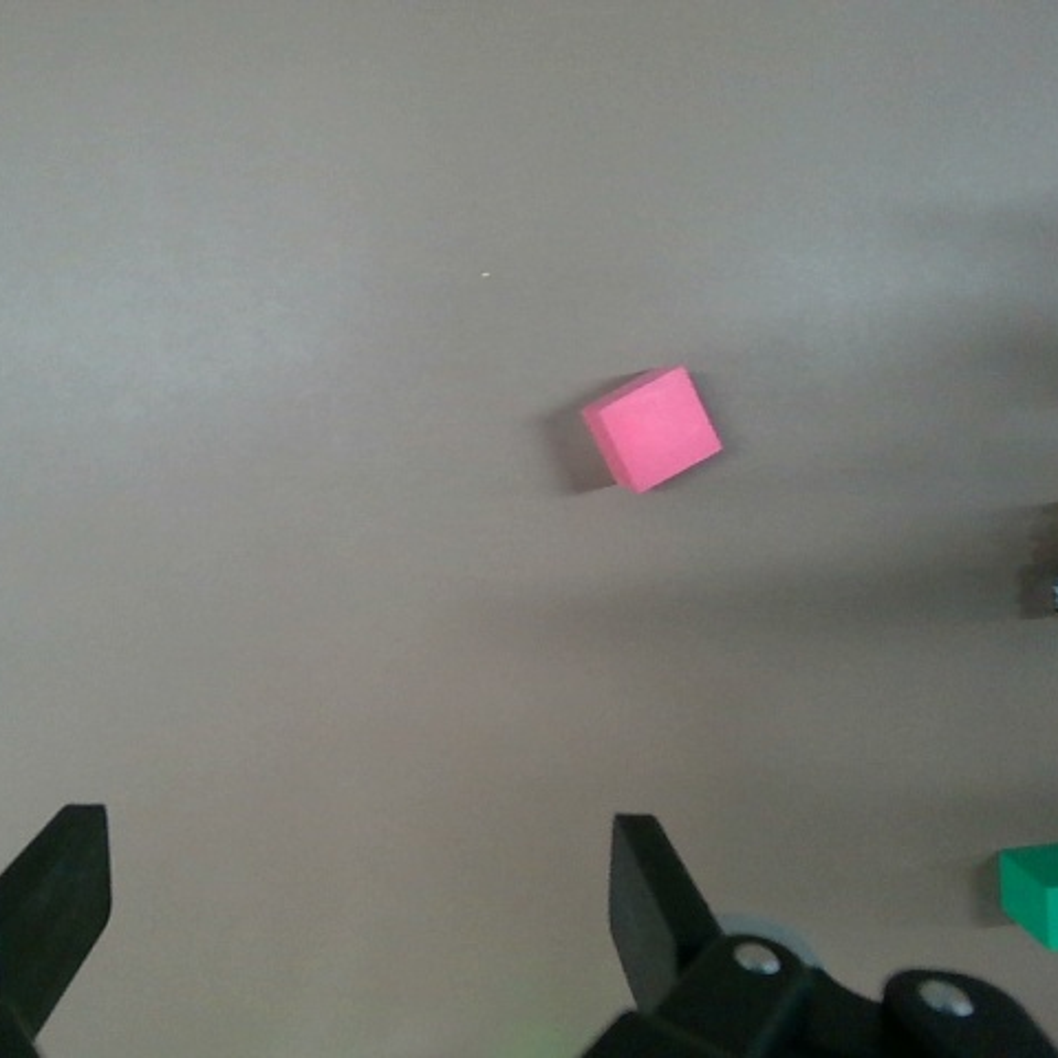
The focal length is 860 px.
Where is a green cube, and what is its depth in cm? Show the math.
Location: (1056, 893)
Endpoints: (1055, 845), (1055, 948)
Size in pixels = 948 − 845 = 103 px
Real size ≈ 7.4 cm
Distance from the camera = focal length × real size / size in pixels = 860 × 7.4 / 103 = 61.8 cm
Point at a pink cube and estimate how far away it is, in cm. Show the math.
Location: (651, 428)
Endpoints: (604, 453), (702, 404)
Size in pixels = √((702 − 604)² + (453 − 404)²) = 110 px
Real size ≈ 6.7 cm
Distance from the camera = focal length × real size / size in pixels = 860 × 6.7 / 110 = 52.4 cm
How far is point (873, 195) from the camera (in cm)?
56.0
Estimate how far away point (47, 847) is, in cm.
13.0
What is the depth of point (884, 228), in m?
0.563
